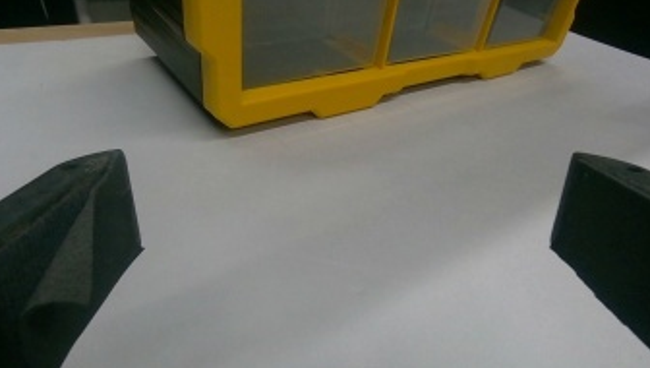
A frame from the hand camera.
1. Pixel <113, 206> — depth in mm?
77
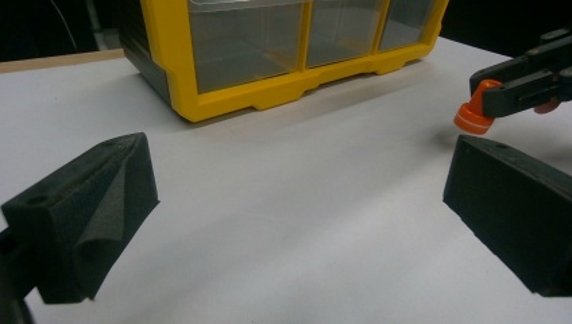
2. Pixel <323, 177> — depth in mm?
218
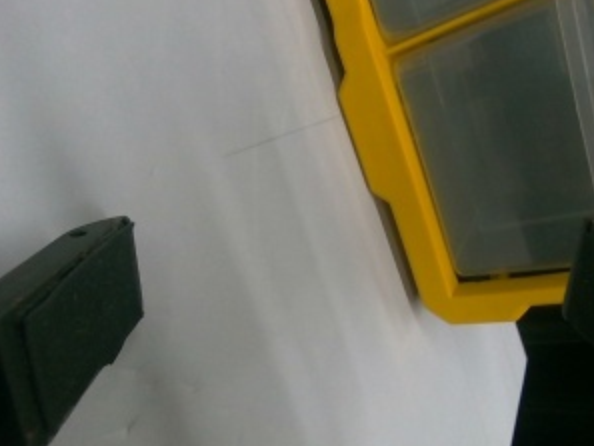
3. Pixel <171, 201> — depth in mm?
122
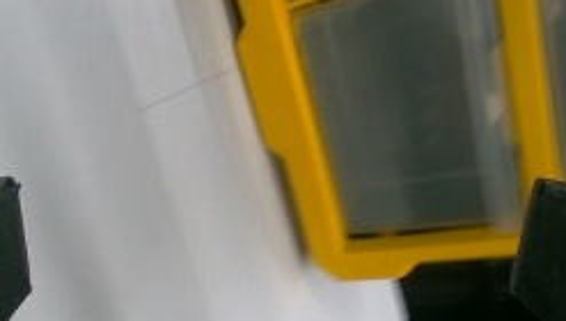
4. Pixel <459, 186> — depth in mm?
230
